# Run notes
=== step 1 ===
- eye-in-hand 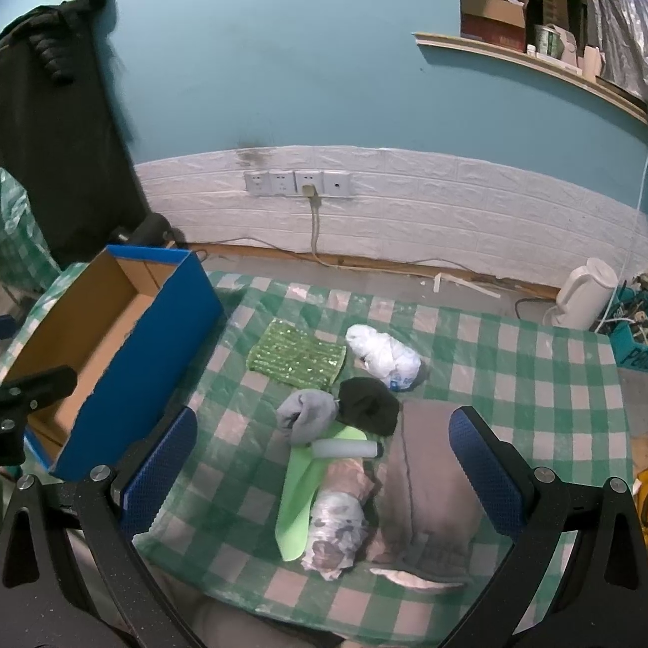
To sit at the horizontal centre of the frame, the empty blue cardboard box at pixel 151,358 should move right.
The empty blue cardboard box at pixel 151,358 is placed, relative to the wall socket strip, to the left in this shot.
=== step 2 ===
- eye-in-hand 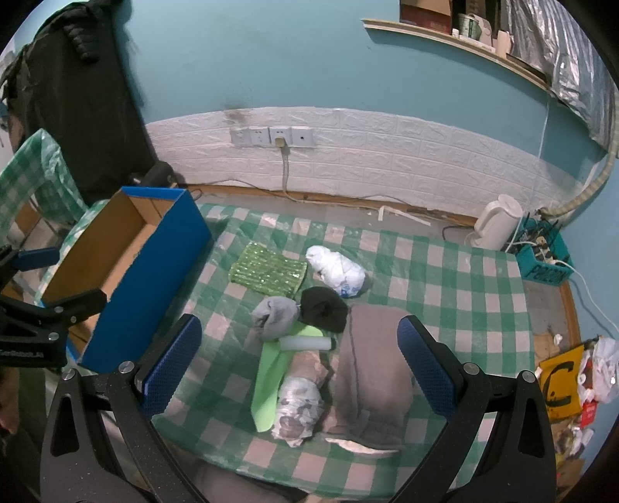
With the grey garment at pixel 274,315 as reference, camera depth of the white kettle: farther.
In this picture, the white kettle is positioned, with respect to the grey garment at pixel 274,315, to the right.
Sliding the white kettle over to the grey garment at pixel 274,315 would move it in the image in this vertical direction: down.
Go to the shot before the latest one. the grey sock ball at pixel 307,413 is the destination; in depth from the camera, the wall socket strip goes closer
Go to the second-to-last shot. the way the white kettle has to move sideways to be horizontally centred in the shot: left.
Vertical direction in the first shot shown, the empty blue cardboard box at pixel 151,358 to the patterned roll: down.
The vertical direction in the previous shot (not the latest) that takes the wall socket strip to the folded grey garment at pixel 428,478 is down.
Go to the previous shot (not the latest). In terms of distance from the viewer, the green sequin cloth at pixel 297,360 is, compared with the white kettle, closer.
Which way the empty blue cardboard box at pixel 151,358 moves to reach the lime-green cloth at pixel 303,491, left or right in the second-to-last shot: right.
